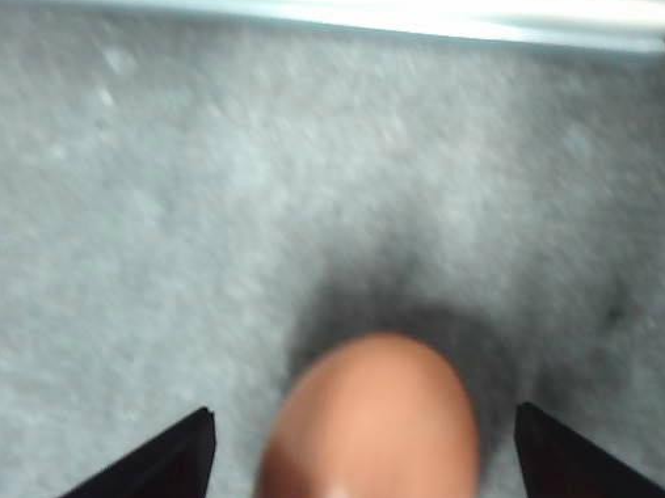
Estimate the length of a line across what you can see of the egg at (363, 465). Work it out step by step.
Real size: about 4.3 cm
Edges: (260, 465), (478, 465)
Size in pixels = 478 - 260 = 218 px
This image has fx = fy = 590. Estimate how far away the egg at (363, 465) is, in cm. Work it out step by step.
Distance = focal length * real size / size in pixels = 590 * 4.3 / 218 = 11.6 cm
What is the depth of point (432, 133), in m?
0.146
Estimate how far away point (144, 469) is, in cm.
9.4
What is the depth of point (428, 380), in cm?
11.4
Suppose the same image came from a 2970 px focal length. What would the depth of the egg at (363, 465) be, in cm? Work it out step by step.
Distance = focal length * real size / size in pixels = 2970 * 4.3 / 218 = 58.6 cm
